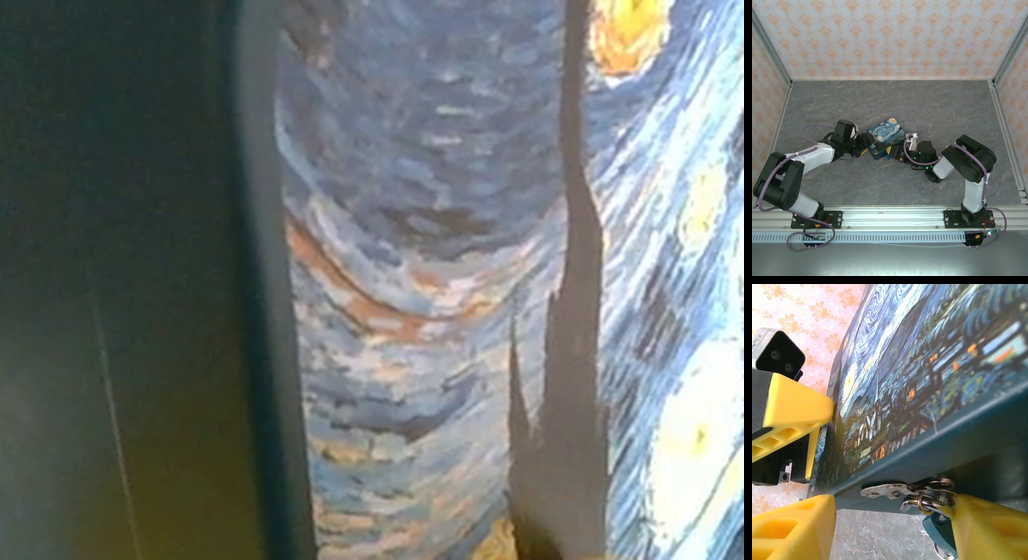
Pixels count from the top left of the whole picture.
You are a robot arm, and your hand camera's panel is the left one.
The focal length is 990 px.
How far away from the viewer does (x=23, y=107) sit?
0.065m

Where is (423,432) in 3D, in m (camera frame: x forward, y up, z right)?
(0.069, -0.010, 0.003)

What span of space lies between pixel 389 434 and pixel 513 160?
0.021m

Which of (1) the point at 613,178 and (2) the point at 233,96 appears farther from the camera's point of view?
(1) the point at 613,178

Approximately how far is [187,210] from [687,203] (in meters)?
0.055

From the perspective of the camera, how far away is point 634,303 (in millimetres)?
90

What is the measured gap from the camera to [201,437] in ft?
0.203

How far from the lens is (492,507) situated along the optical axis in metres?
0.080

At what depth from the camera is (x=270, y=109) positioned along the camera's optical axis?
2.02 inches

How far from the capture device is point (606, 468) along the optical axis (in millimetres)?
94

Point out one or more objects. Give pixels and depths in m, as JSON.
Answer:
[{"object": "tin", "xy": [478, 263], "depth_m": 0.069}]

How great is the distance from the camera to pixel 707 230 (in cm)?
9.9

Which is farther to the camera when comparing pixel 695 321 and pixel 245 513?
pixel 695 321

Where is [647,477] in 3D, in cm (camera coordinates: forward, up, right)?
(10.3, -2.0, 2.7)

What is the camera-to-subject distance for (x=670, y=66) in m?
0.083

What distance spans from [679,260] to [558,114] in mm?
29

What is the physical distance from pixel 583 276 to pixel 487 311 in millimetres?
13

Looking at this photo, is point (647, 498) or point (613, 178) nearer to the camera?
point (613, 178)
